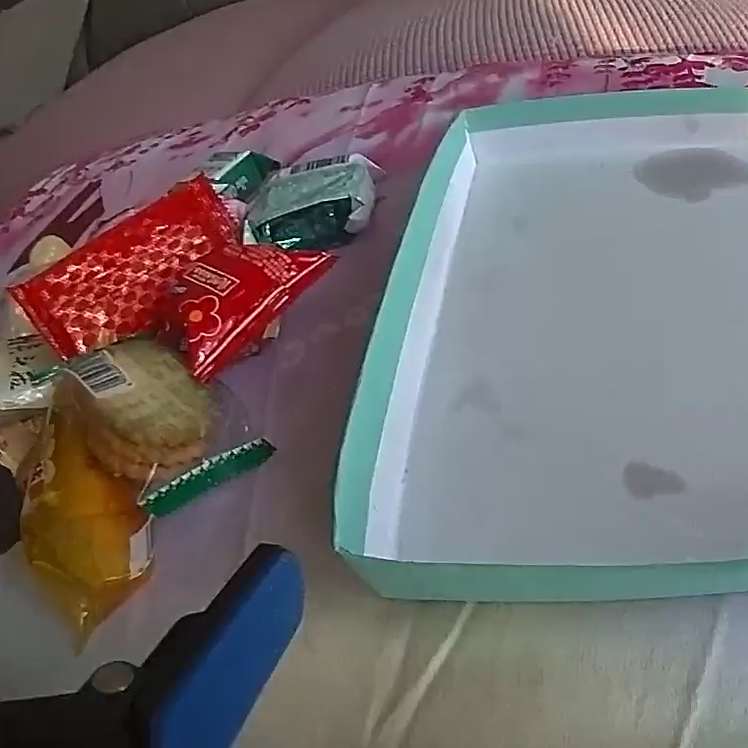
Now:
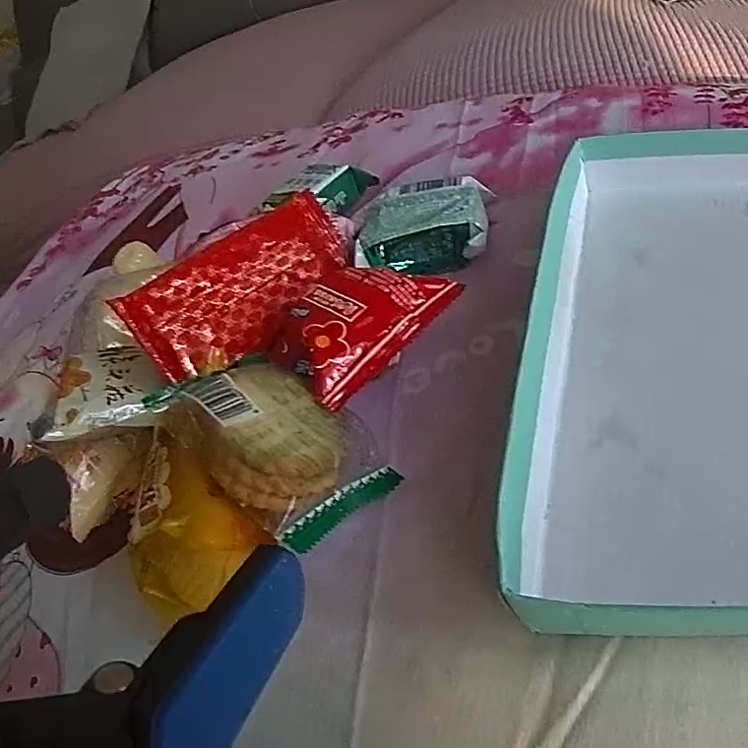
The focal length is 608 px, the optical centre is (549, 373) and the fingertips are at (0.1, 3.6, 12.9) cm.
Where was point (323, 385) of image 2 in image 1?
[195, 359]
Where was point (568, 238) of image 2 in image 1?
[445, 208]
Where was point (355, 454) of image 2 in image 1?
[225, 424]
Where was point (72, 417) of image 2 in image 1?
out of view
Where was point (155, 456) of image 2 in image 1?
[45, 433]
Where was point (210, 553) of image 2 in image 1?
[86, 522]
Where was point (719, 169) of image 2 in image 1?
[610, 133]
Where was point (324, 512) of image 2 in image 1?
[190, 480]
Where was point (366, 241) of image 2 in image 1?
[254, 221]
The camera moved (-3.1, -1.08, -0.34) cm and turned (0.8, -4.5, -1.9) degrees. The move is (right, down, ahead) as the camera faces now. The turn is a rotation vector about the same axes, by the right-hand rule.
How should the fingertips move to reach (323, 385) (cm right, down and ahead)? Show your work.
In image 1: (195, 359)
Lens distortion: too large to triangulate
Depth ≈ 20.3 cm
Right of the camera ≈ -7.9 cm
Down from the camera ≈ 0.4 cm
From the fingertips = (right, down, depth) - fingertips = (-7.9, 0.4, 20.3) - (0.1, 3.6, 12.9) = (-8.0, -3.2, 7.4) cm
Is that point where the fingertips would close? no
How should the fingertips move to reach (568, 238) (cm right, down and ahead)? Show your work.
In image 1: (445, 208)
Lens distortion: small
With the camera's turn undone = (445, 208) rotated by (-0.8, 4.5, 1.9) degrees = (499, 216)
Parallax in x = 499 - 568 = -69 px
Pixels from centre = 499 - 549 = -50 px
Depth = (focal length * move right - pixels from centre * move ahead) / parallax = (608 * (-3.1) - (-50) * (-0.34)) / (-69) = (-1884.8 - 17) / (-69) = -1901.8 / (-69) = 27.6 cm
Right of the camera = (x - centre x) * depth / focal length = (568 - 549) * 27.6 / 608 = 0.9 cm
Down from the camera = (y - centre y) * depth / focal length = (238 - 373) * 27.6 / 608 = -6.1 cm
From the fingertips = (right, down, depth) - fingertips = (0.9, -6.1, 27.6) - (0.1, 3.6, 12.9) = (0.8, -9.7, 14.7) cm
Is that point where the fingertips would close? no
